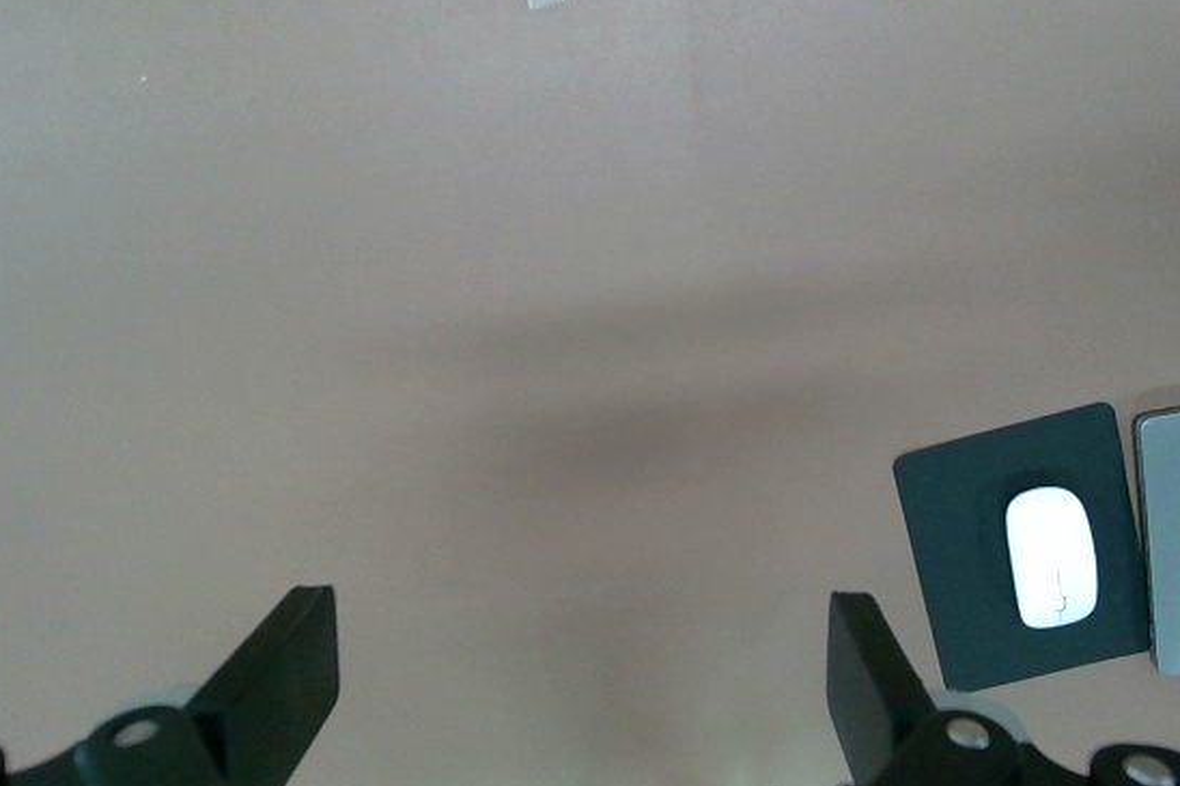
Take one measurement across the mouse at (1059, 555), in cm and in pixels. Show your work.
Actual size ≈ 6.1 cm
Endpoints: (1010, 562), (1095, 551)
Size in the image = sqrt((1095 - 1010)^2 + (562 - 551)^2) = 86 px
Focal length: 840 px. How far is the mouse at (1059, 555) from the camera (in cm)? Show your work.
Distance from the camera = focal length * actual size / size in the image = 840 * 6.1 / 86 = 59.6 cm
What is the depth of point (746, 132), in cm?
56.2
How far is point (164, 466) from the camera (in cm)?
62.2
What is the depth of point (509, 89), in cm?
56.1
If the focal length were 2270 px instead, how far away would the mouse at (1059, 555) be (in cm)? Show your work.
Distance from the camera = focal length * actual size / size in the image = 2270 * 6.1 / 86 = 161.0 cm
